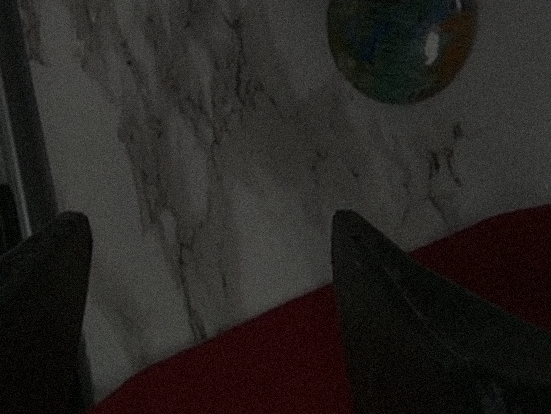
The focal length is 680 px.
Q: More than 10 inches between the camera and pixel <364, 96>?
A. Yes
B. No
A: B
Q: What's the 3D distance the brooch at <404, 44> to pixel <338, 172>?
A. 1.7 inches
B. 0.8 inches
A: A
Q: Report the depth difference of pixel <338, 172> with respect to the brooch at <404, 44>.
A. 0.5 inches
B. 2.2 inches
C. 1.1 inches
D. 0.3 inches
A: C
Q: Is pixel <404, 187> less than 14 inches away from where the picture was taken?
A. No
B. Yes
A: B
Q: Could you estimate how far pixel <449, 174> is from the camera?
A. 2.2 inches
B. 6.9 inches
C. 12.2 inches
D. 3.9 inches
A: B
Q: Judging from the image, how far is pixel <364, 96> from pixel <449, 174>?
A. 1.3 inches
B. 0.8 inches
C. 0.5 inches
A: A
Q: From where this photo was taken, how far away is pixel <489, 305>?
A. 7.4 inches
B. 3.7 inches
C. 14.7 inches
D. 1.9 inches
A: B
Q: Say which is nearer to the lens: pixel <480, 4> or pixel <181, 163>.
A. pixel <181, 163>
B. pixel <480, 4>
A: B
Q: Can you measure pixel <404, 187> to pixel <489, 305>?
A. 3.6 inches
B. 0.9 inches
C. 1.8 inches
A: A
